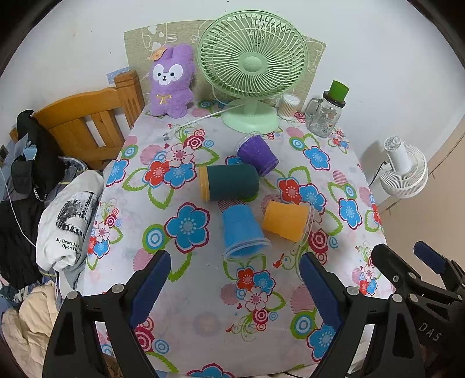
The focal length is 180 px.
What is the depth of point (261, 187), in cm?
37.8
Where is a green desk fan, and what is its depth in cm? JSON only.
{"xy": [250, 54], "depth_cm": 23.6}
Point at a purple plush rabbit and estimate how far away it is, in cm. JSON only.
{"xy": [171, 72], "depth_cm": 36.3}
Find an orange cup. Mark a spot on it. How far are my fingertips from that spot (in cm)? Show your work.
Where the fingertips would meet: at (233, 249), depth ≈ 13.1 cm
Orange cup: at (289, 221), depth ≈ 28.4 cm
Forward = object depth - fingertip depth = 28.4 - 13.1 = 15.3 cm
Right of the fingertips ≈ 9.2 cm
Down from the fingertips ≈ -0.4 cm
Distance = √(forward² + right² + down²) = √(15.3² + 9.2² + (-0.4)²) = 17.9 cm
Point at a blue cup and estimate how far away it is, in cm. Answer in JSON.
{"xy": [244, 238], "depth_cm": 25.2}
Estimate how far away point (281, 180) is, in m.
0.39
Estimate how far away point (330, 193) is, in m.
0.39
